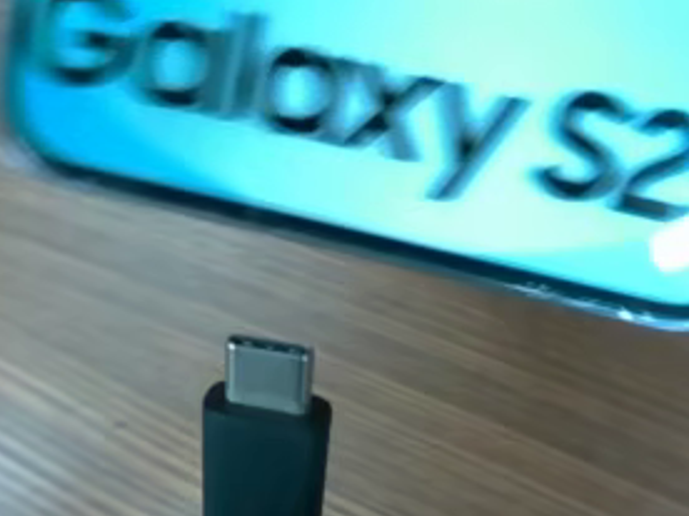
nearer item, the spot at pixel (38,185) vs the spot at pixel (532,462): the spot at pixel (532,462)
nearer item, the spot at pixel (76,360) vs the spot at pixel (500,385): the spot at pixel (500,385)
depth at the spot at pixel (188,442): 31cm
